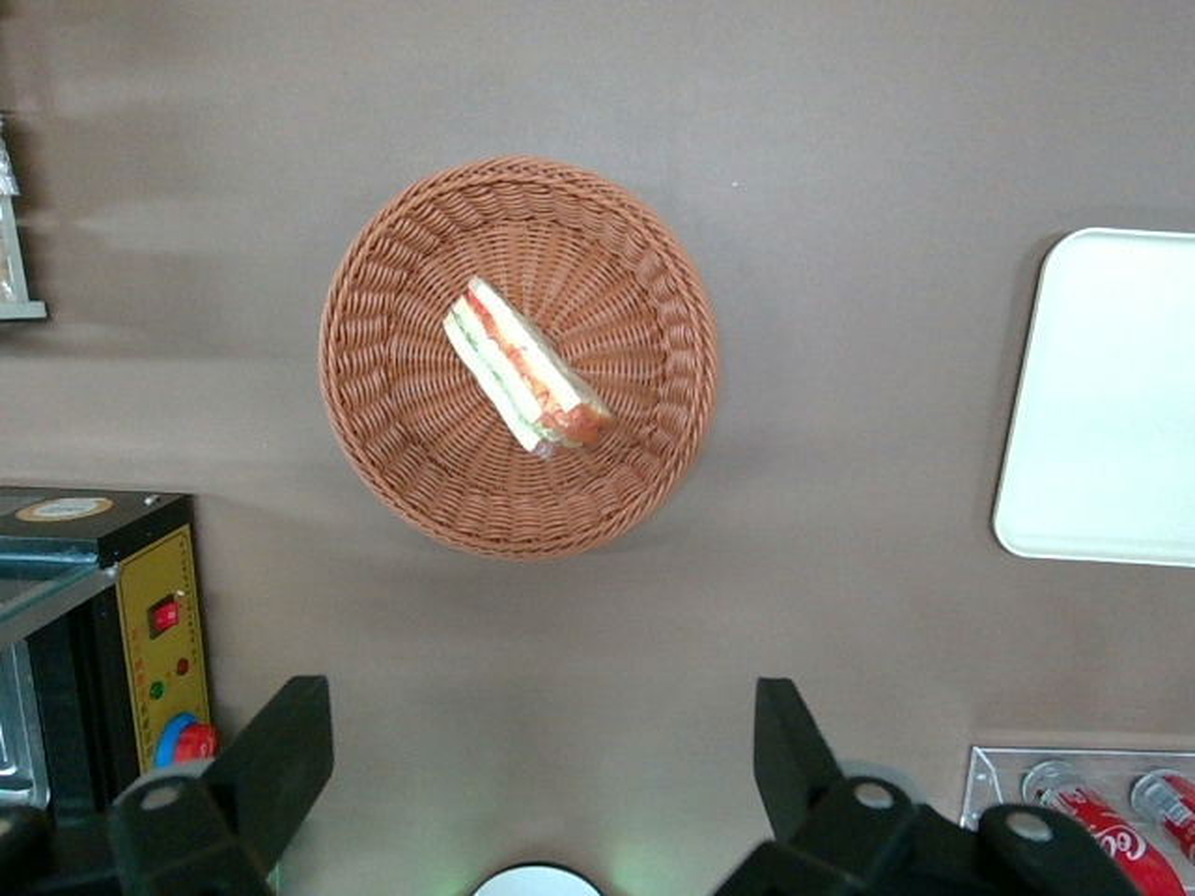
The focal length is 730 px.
Judging by the image, how wide do you think the round reddish-brown wicker basket is?
29.2 centimetres.
Tell me: the cream tray or the sandwich, which is nearer the camera?
The sandwich.
Calculate the distance from the round reddish-brown wicker basket seen at (394, 357) to the cream tray seen at (1111, 400).
57.6 centimetres.
